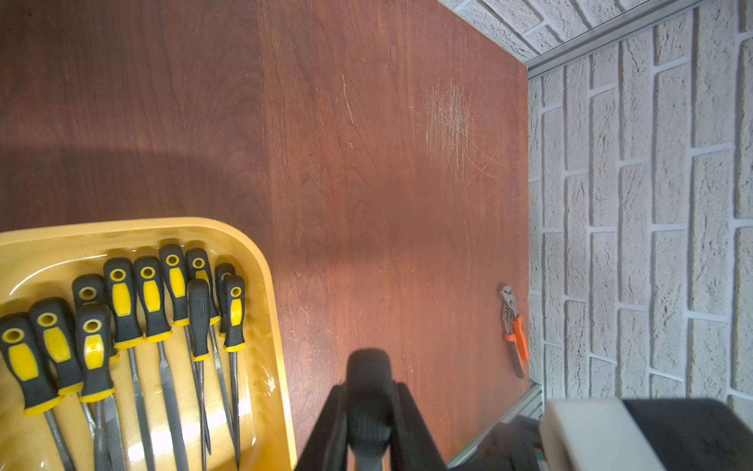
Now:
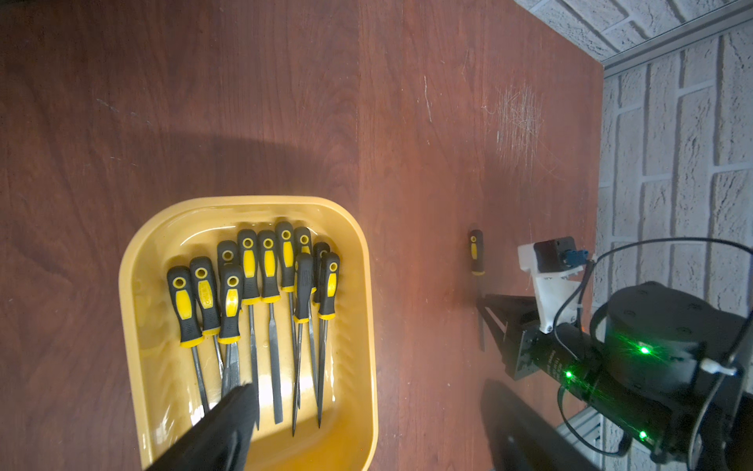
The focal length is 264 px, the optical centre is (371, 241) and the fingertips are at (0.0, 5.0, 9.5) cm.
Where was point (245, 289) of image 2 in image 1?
[119, 330]
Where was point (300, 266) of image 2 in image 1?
[191, 296]
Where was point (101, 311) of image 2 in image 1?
out of view
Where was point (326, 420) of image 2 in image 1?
[245, 461]
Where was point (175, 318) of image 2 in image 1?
[12, 380]
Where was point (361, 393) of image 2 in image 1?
[279, 428]
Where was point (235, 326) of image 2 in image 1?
[104, 378]
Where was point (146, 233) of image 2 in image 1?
out of view
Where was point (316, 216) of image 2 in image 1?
[214, 235]
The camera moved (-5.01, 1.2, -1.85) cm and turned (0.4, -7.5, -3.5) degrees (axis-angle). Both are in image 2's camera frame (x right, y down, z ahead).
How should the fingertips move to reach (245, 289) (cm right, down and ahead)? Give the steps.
Match in image 1: (119, 330)
Lens distortion: small
Corrected for the turn = (119, 330) rotated by (-0.4, 7.5, 3.5) degrees = (173, 310)
Parallax in x = 173 - 245 = -72 px
Pixels from centre = 173 - 371 = -198 px
Depth = (focal length * move right - pixels from centre * move ahead) / parallax = (264 * (-5.01) - (-198) * (-1.85)) / (-72) = (-1322.64 - 366.3) / (-72) = -1688.94 / (-72) = 23.5 cm
Right of the camera: about -11.2 cm
Down from the camera: about 4.0 cm
From the fingertips = (right, down, depth) - fingertips = (-11.2, 4.0, 23.5) - (0.0, 5.0, 9.5) = (-11.2, -1.0, 14.0) cm
Between the fingers? no
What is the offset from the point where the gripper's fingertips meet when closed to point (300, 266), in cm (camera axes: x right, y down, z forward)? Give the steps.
Match in image 1: (191, 296)
Lens distortion: small
Corrected for the turn = (191, 296) rotated by (-0.4, 7.5, 3.5) degrees = (235, 284)
Parallax in x = 235 - 300 = -65 px
Pixels from centre = 235 - 371 = -136 px
Depth = (focal length * move right - pixels from centre * move ahead) / parallax = (264 * (-5.01) - (-136) * (-1.85)) / (-65) = (-1322.64 - 251.6) / (-65) = -1574.24 / (-65) = 24.2 cm
Right of the camera = (x - centre x) * depth / focal length = (300 - 371) * 24.2 / 264 = -6.5 cm
Down from the camera = (y - centre y) * depth / focal length = (266 - 241) * 24.2 / 264 = 2.3 cm
From the fingertips = (right, down, depth) - fingertips = (-6.5, 2.3, 24.2) - (0.0, 5.0, 9.5) = (-6.5, -2.7, 14.7) cm
Between the fingers? no
